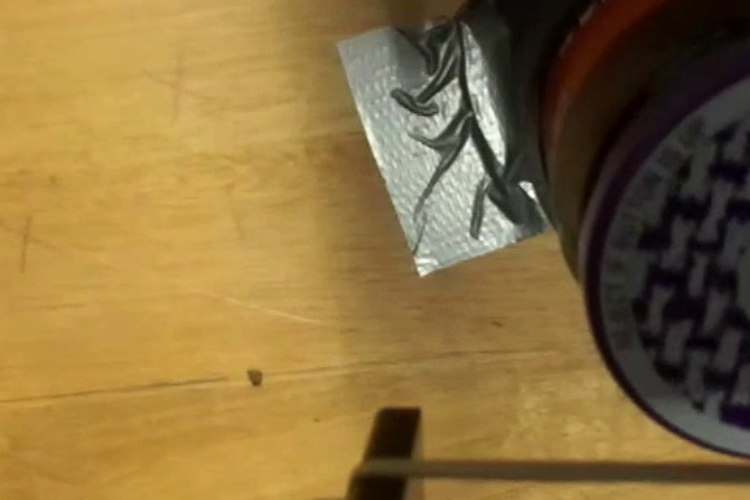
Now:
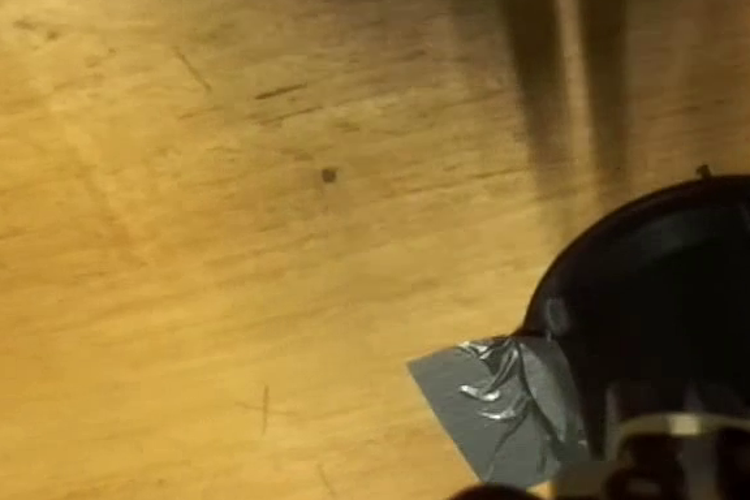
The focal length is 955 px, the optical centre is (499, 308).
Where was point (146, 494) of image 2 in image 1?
[35, 197]
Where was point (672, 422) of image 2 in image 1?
on the gripper
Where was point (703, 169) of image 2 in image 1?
out of view
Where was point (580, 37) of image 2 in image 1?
out of view
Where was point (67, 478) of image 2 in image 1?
out of view
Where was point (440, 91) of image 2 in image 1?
out of view
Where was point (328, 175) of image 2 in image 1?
out of view
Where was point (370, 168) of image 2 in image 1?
out of view
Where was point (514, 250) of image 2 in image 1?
out of view
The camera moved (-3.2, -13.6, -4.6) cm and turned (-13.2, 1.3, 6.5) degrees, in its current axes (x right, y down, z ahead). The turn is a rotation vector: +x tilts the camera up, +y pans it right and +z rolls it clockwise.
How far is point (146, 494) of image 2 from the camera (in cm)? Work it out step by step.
Match in image 1: (35, 197)
Lens distortion: small
Corrected for the turn = (35, 197) rotated by (13.2, -1.3, -6.5) degrees = (-39, 21)
Shift in y = 21 − 494 = -473 px
Pixels from centre = 21 − 308 = -287 px
Depth = (focal length × move down − pixels from centre × move ahead) ÷ shift = (955 × (-13.6) − (-287) × (-4.6)) ÷ (-473) = (-12988 − 1320.2) ÷ (-473) = -14308.2 ÷ (-473) = 30.2 cm
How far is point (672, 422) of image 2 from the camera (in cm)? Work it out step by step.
Match in image 1: it moves with the camera, so can't triangulate
Depth by eye ≈ 15.4 cm
